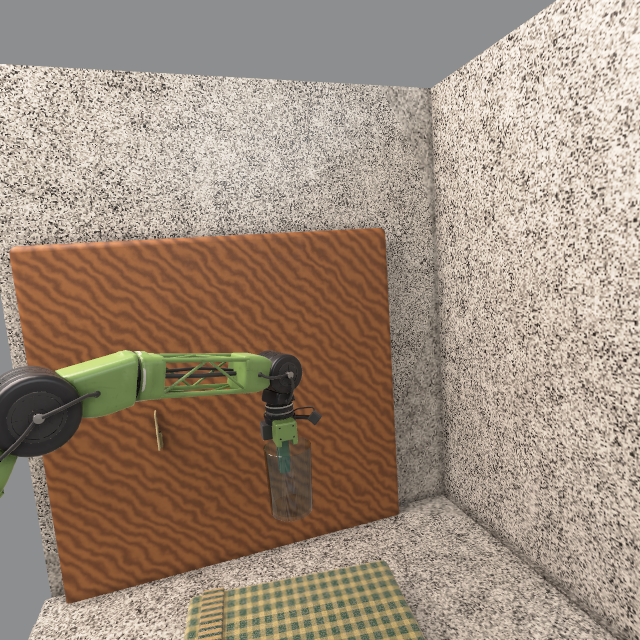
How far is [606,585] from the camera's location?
3.802ft

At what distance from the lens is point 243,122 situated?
145.0 cm

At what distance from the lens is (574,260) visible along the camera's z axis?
114.3cm

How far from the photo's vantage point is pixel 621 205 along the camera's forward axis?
3.312 ft

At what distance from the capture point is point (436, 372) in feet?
5.859

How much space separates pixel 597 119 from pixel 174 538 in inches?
66.65

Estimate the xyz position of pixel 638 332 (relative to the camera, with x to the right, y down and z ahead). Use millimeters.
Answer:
(720, 28, 1004)

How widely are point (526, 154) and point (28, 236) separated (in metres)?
1.449

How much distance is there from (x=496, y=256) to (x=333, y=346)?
2.009 ft

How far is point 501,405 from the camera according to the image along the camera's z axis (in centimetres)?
146.9

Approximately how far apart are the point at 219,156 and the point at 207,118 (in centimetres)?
11.9

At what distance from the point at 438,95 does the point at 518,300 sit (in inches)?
32.14

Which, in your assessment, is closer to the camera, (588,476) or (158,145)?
(588,476)

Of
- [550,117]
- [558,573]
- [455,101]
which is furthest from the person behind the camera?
[455,101]

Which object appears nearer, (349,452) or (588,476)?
(588,476)

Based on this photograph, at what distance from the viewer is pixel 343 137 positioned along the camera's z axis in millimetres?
1561

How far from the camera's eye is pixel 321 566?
146.9 cm

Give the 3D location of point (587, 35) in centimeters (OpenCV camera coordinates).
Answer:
(62.7, -66.7, 104.2)

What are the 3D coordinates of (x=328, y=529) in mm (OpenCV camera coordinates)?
(31, 773, 1640)

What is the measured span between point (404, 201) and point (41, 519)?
1.616 m

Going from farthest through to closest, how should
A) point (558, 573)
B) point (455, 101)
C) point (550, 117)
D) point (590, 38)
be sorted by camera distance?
1. point (455, 101)
2. point (558, 573)
3. point (550, 117)
4. point (590, 38)

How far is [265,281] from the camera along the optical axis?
57.79 inches

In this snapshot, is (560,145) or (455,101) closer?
(560,145)
